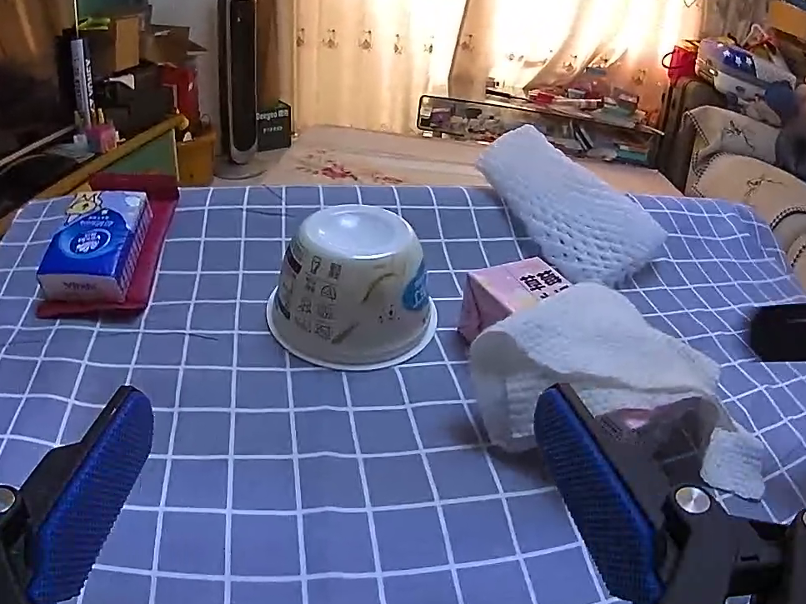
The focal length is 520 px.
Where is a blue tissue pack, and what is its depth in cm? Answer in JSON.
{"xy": [96, 242], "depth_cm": 27.4}
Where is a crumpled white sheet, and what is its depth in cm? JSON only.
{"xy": [592, 350], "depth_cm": 18.7}
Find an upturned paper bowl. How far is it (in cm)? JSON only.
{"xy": [354, 283], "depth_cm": 23.4}
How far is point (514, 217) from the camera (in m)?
0.351
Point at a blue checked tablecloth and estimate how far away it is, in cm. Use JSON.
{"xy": [308, 508], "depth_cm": 17.5}
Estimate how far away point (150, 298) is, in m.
0.284
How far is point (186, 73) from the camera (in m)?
2.062
